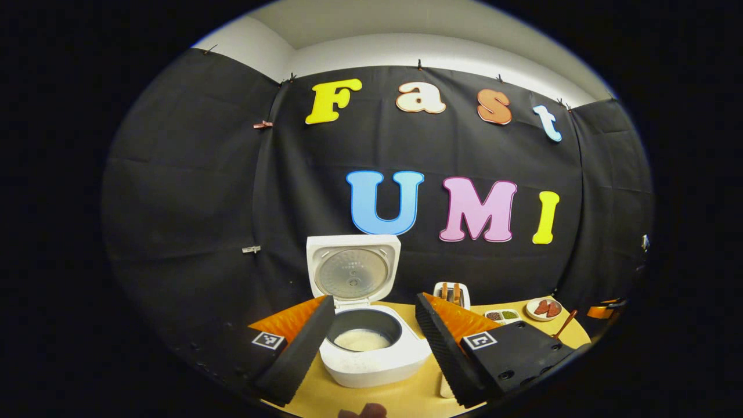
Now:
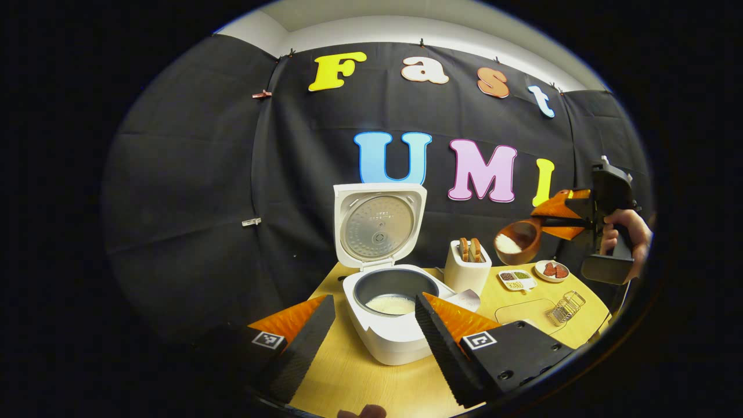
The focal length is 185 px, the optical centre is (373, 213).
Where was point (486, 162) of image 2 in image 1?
[482, 201]
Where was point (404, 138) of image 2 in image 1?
[396, 177]
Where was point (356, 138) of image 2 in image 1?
[349, 177]
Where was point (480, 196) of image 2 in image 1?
[474, 237]
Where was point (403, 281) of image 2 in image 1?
[374, 321]
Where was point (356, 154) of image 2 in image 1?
[348, 194]
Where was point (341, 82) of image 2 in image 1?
[336, 115]
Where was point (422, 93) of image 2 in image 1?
[417, 126]
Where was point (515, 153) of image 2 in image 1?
[515, 188]
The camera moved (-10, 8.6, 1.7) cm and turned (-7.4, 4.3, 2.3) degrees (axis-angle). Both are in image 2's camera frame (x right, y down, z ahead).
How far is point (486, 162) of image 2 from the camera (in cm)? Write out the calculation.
Match in image 1: (482, 201)
Lens distortion: too large to triangulate
Depth by eye ~ 69.9 cm
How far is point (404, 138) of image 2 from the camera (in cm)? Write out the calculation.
Match in image 1: (396, 177)
Lens distortion: too large to triangulate
Depth by eye ~ 70.9 cm
